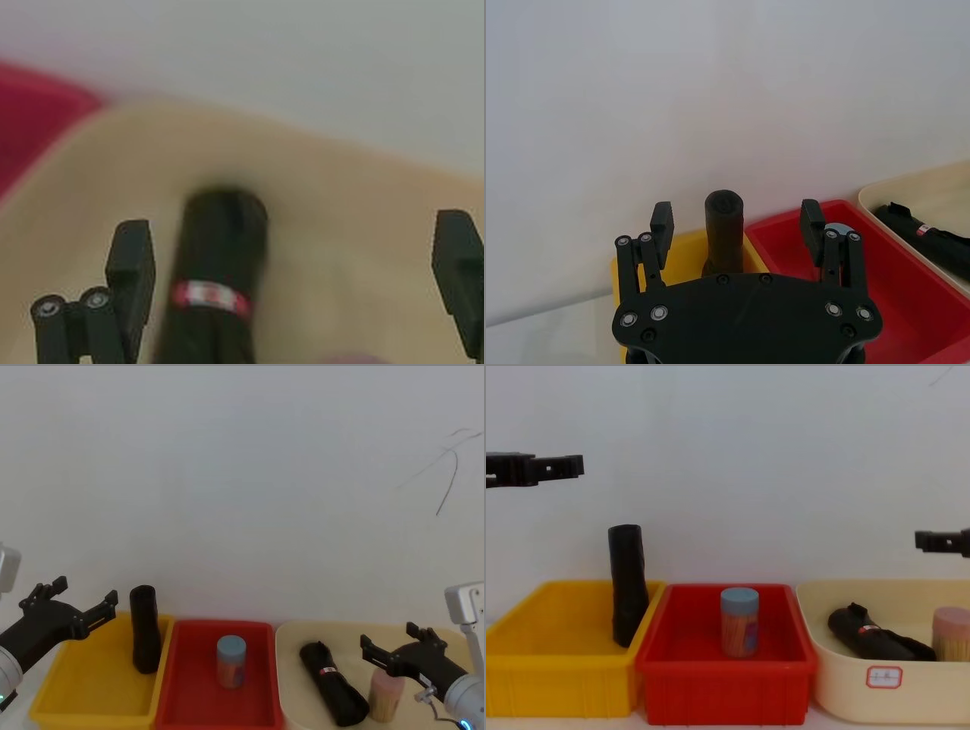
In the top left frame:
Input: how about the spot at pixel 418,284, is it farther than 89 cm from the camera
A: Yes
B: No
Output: B
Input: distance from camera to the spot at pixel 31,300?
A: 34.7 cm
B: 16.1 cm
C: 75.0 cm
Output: A
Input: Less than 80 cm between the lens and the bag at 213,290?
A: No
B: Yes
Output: B
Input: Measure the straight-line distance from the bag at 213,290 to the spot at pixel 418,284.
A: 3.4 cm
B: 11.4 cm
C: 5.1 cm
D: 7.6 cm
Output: B
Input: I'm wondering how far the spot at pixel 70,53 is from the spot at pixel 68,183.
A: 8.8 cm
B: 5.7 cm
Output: A
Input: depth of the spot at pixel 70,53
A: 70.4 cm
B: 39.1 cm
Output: B
